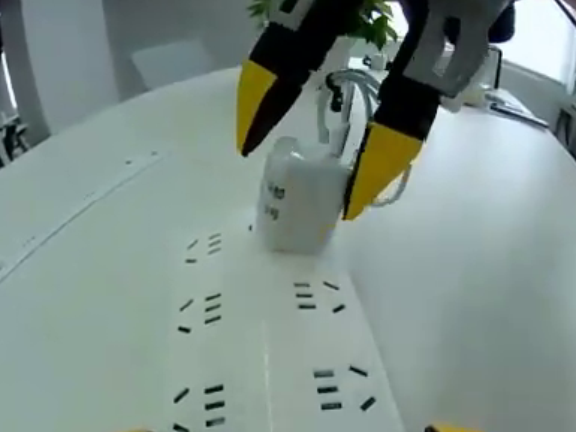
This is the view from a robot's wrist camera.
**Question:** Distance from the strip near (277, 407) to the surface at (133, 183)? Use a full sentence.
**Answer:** The 3D distance between the surface at (133, 183) and the strip near (277, 407) comes to 0.295 metres.

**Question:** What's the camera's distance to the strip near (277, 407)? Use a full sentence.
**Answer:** The camera sees the strip near (277, 407) at a depth of 0.090 metres.

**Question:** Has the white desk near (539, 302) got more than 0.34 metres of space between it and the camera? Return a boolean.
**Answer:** false

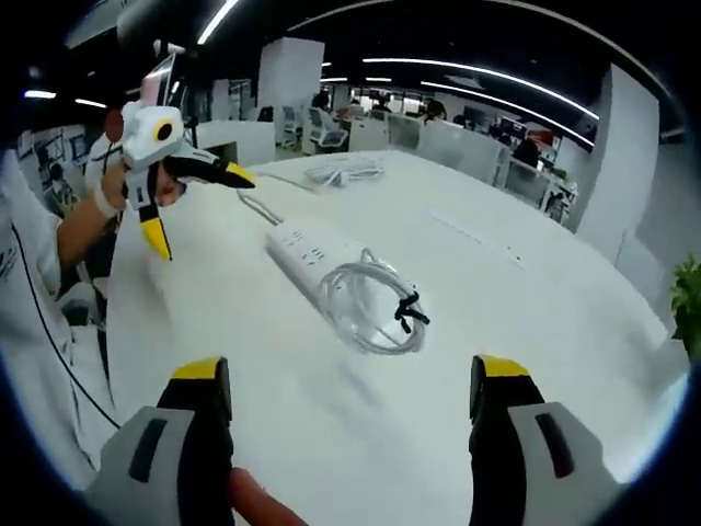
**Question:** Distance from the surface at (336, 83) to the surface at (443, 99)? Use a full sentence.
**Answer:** The 3D distance between the surface at (443, 99) and the surface at (336, 83) comes to 2.458 metres.

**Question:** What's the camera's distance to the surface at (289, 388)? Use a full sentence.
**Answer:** The camera sees the surface at (289, 388) at a depth of 0.165 metres.

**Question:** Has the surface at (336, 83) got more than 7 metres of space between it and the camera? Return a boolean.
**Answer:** false

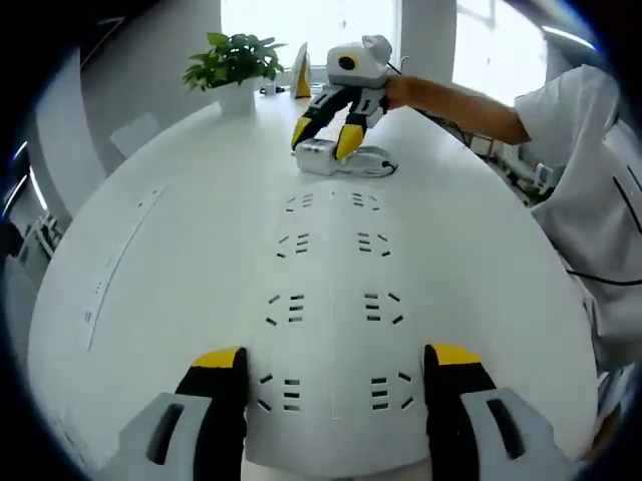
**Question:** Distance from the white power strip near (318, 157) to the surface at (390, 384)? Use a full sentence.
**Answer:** The 3D distance between the surface at (390, 384) and the white power strip near (318, 157) comes to 0.226 metres.

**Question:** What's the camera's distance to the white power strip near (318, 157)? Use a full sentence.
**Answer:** The camera sees the white power strip near (318, 157) at a depth of 0.227 metres.

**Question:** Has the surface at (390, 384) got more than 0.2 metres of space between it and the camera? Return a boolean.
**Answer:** false

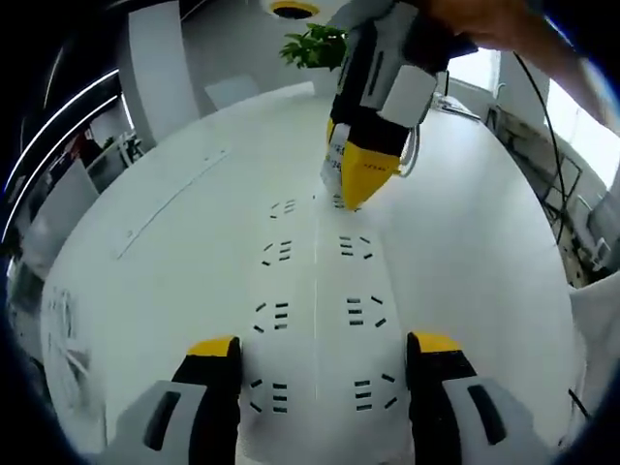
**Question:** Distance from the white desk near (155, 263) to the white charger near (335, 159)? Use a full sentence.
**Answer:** The 3D distance between the white charger near (335, 159) and the white desk near (155, 263) comes to 0.216 metres.

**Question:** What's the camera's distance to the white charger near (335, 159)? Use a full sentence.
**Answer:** The camera sees the white charger near (335, 159) at a depth of 0.125 metres.

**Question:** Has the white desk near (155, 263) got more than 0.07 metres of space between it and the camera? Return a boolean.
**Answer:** true

